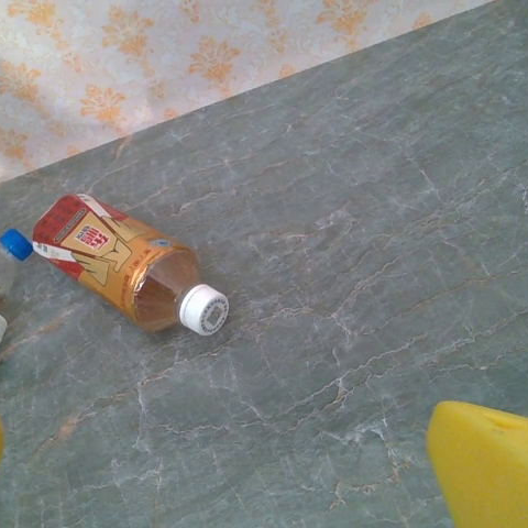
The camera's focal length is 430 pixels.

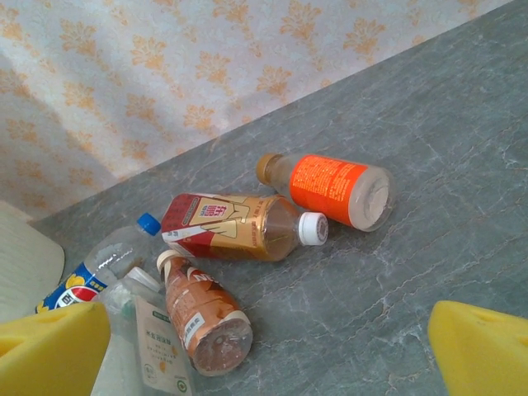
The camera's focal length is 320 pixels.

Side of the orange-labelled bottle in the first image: left.
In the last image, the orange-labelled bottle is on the right.
